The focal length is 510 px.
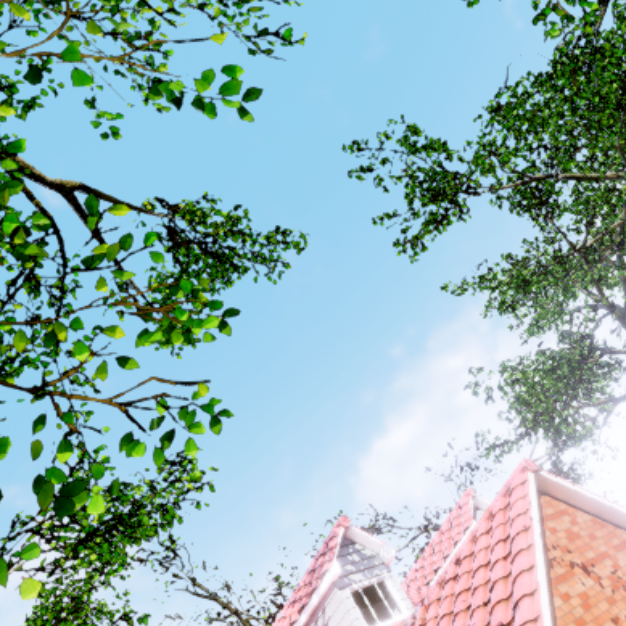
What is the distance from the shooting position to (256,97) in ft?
10.7

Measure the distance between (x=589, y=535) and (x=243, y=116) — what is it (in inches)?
341

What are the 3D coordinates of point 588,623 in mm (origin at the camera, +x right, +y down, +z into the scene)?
(3532, 3875, 6721)

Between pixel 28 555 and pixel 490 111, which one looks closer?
pixel 28 555

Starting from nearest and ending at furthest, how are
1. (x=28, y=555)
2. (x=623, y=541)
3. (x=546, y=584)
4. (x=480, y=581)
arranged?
(x=28, y=555) < (x=546, y=584) < (x=480, y=581) < (x=623, y=541)

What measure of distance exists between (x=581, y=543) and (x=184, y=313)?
7615 mm

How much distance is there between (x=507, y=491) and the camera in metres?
8.97

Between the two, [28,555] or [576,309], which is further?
[576,309]

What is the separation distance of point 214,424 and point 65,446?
105 cm

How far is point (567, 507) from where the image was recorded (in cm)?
887

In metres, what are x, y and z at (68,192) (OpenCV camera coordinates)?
(-4.32, -2.24, 9.53)

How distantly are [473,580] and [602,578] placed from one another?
1853 mm

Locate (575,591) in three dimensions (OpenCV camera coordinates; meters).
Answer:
(3.59, 3.70, 7.14)

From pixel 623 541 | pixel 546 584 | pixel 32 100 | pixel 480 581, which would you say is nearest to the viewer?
pixel 546 584

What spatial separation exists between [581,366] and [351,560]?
15.9 metres

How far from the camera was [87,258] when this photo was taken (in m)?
3.65

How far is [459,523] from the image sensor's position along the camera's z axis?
1793 cm

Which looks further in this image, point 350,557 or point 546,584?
point 350,557

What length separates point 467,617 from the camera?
313 inches

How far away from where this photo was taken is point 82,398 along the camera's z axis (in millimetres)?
3634

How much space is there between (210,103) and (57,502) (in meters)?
2.39

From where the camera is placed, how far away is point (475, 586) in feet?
26.2

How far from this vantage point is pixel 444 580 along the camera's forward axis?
9.56 metres
